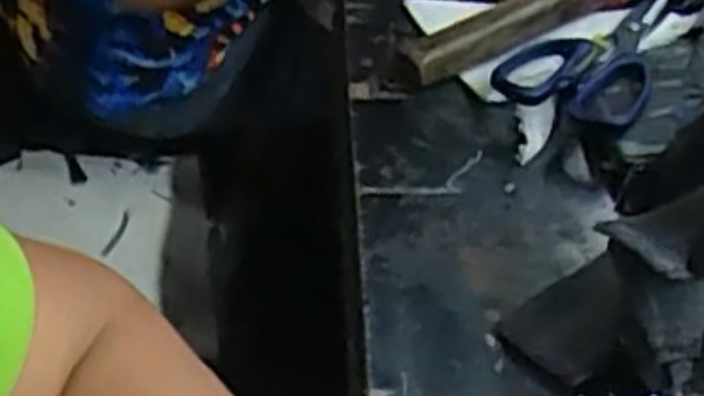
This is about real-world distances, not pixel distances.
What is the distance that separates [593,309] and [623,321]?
43 mm

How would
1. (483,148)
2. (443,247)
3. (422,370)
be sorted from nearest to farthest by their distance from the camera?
(422,370), (443,247), (483,148)

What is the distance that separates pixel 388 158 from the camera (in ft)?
2.014

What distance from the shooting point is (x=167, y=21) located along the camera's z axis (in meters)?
0.857

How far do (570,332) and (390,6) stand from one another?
1.072 feet

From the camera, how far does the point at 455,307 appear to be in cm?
53.4

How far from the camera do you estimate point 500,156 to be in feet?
2.023

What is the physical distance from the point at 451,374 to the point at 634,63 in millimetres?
249

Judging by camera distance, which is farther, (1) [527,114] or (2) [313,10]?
(2) [313,10]

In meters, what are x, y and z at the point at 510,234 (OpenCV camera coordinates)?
(0.084, 0.019, 0.570)

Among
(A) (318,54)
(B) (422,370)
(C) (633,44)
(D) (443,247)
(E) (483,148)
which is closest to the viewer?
(B) (422,370)

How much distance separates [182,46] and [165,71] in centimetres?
2.5

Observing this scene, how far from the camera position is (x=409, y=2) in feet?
2.406

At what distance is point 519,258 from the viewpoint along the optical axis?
55.9cm

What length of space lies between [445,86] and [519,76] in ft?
0.154

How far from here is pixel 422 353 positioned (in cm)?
51.0

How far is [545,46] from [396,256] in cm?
19.6

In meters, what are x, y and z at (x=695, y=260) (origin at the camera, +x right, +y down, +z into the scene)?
(0.135, 0.024, 0.427)

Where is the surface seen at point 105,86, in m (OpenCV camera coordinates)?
(-0.208, -0.094, 0.887)

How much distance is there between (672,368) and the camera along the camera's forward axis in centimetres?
44.9

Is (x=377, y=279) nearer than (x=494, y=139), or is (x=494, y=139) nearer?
(x=377, y=279)

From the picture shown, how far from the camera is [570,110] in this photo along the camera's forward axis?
61.4 cm

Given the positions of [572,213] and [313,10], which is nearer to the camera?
[572,213]
